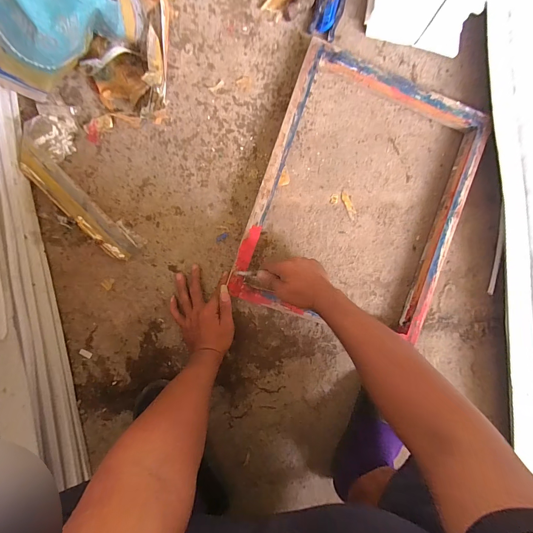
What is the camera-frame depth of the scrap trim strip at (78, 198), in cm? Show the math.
Opposite edges: (18, 147), (129, 258)
Actual size parallel to the image plane ≈ 27.7 cm
Size in pixels = √((129 − 18)² + (258 − 147)²) = 157 px
Focal length ≈ 290 px
Depth = focal length × actual size ÷ size in pixels = 290 × 27.7 ÷ 157 = 51.2 cm
